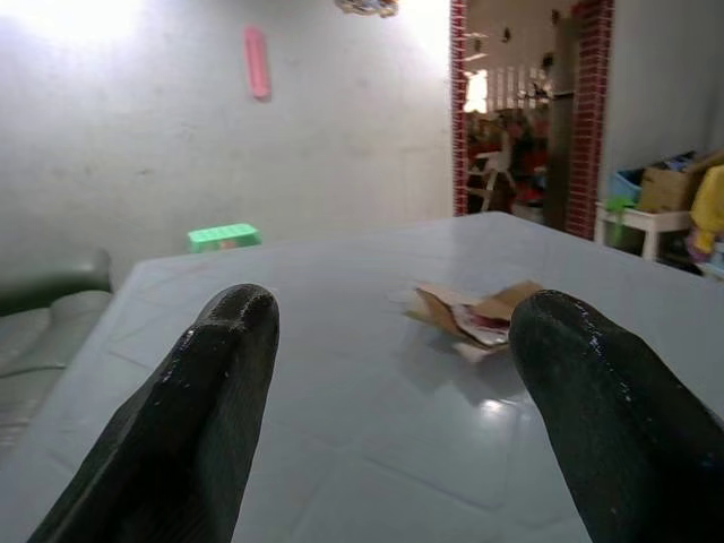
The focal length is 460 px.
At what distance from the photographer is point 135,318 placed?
1.926 feet

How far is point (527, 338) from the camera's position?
97mm

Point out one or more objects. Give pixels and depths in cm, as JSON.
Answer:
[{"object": "trash", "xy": [475, 317], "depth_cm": 43.1}]

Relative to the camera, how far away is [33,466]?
319mm

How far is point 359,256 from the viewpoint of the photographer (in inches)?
32.80

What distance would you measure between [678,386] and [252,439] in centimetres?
7.0

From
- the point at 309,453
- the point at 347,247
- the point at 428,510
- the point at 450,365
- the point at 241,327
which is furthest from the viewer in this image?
the point at 347,247

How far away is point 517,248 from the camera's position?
814 mm

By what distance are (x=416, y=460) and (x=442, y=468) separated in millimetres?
18

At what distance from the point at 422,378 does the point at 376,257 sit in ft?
1.46

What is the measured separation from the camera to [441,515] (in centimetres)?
25.3

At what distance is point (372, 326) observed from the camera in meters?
0.50

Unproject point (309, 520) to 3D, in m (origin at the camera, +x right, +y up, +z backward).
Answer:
(-0.031, -0.139, -0.255)

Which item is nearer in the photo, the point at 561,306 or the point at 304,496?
the point at 561,306

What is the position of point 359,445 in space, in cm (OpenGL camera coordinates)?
(-0.4, -11.9, -31.5)

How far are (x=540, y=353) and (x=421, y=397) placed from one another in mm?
287

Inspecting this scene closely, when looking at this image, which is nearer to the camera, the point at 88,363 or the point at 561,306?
the point at 561,306

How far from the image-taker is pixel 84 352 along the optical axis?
49.7 cm
